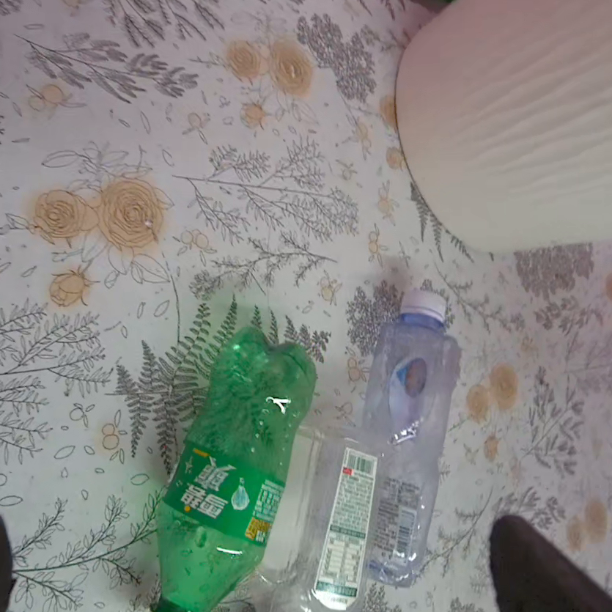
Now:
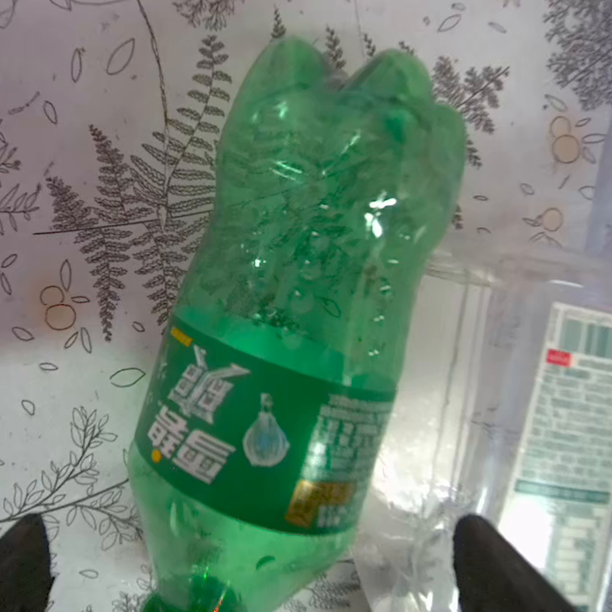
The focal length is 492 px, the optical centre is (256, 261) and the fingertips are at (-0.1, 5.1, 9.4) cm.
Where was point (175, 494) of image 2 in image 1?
[197, 526]
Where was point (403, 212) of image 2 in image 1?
[292, 405]
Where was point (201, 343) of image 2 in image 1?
[213, 455]
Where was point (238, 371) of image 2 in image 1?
[230, 467]
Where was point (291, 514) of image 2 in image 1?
[247, 533]
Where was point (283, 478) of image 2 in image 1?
[246, 515]
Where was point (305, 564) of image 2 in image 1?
[247, 562]
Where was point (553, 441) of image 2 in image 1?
[344, 508]
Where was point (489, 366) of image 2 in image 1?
[318, 484]
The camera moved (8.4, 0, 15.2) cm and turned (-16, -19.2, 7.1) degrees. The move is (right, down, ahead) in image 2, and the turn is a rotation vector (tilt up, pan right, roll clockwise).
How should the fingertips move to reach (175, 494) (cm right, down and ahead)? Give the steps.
Match in image 1: (197, 526)
Lens distortion: small
With the camera's turn undone = (197, 526) rotated by (16, 19.2, -7.1) degrees = (385, 367)
Parallax in x = 385 − 175 = 210 px
Pixels from centre = 385 − 256 = 129 px
Depth = (focal length × move right − pixels from centre × move ahead) / parallax = (492 × 8.4 − 129 × 15.2) / 210 = (4132.8 − 1960.8) / 210 = 2172 / 210 = 10.3 cm
Right of the camera ≈ -1.7 cm
Down from the camera ≈ 4.5 cm
Offset = (right, down, depth) − fingertips = (-1.7, 4.5, 10.3) − (-0.1, 5.1, 9.4) = (-1.6, -0.6, 0.9) cm
Between the fingers? maybe
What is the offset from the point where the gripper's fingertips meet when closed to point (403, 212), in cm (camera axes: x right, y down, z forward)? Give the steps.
Match in image 1: (292, 405)
Lens distortion: small
With the camera's turn undone = (292, 405) rotated by (16, 19.2, -7.1) degrees = (474, 253)
Parallax in x = 474 − 403 = 71 px
Pixels from centre = 474 − 256 = 218 px
Depth = (focal length × move right − pixels from centre × move ahead) / parallax = (492 × 8.4 − 218 × 15.2) / 71 = (4132.8 − 3313.6) / 71 = 819.2 / 71 = 11.5 cm
Right of the camera = (x − centre x) × depth / focal length = (403 − 256) × 11.5 / 492 = 3.4 cm
Down from the camera = (y − centre y) × depth / focal length = (212 − 261) × 11.5 / 492 = -1.1 cm
Offset = (right, down, depth) − fingertips = (3.4, -1.1, 11.5) − (-0.1, 5.1, 9.4) = (3.5, -6.2, 2.1) cm
Between the fingers? no
